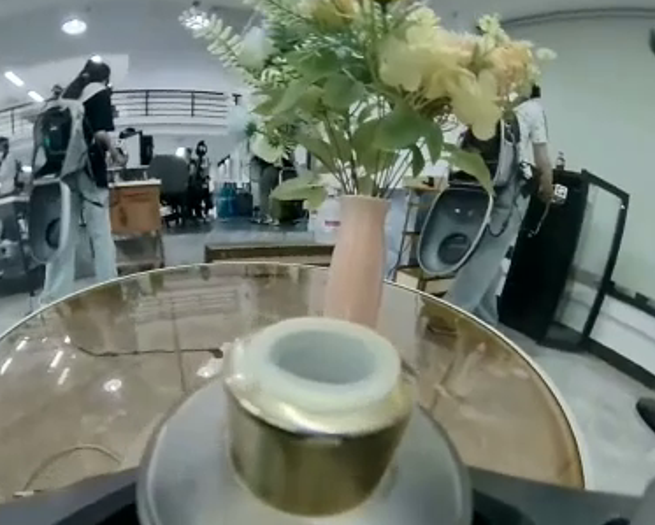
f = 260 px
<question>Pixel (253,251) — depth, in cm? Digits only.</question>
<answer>233.5</answer>
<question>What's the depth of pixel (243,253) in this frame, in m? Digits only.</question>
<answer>2.284</answer>
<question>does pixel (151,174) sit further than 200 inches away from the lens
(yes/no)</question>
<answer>no</answer>
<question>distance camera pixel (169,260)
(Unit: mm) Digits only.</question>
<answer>2232</answer>
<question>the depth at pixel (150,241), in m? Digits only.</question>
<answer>2.025</answer>
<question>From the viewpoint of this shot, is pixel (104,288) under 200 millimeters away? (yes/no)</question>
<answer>no</answer>
